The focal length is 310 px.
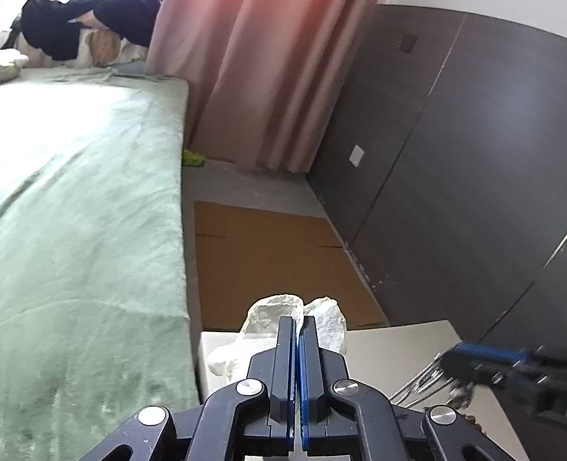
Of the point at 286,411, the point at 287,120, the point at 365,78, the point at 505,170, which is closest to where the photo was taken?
the point at 286,411

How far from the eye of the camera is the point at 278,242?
1.291 meters

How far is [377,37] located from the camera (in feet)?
4.351

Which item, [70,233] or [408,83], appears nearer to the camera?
[70,233]

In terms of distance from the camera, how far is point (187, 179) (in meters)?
1.470

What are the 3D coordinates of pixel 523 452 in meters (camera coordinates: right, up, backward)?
(0.366, -0.338, -0.277)

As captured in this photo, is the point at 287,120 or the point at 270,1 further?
the point at 287,120

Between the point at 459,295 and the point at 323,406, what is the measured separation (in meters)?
0.928

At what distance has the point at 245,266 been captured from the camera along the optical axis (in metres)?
1.115

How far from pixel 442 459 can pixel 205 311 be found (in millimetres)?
911

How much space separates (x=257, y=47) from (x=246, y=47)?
5.0 cm

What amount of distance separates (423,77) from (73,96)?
4.199 feet

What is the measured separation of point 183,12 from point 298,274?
1.272 m

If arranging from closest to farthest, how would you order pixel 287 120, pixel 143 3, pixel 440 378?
pixel 440 378 < pixel 143 3 < pixel 287 120

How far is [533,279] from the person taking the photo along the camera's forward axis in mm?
602

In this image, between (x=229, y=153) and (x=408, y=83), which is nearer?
(x=408, y=83)

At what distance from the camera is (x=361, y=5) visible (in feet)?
4.069

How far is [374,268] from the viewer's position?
1.225 m

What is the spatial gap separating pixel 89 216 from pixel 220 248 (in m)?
0.733

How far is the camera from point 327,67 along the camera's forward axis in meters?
1.437

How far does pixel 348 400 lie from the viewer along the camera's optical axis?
7.2 centimetres

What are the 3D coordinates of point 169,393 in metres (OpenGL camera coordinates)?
(-0.114, -0.159, -0.264)

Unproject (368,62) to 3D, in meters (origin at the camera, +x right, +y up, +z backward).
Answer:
(0.420, 0.860, -1.385)
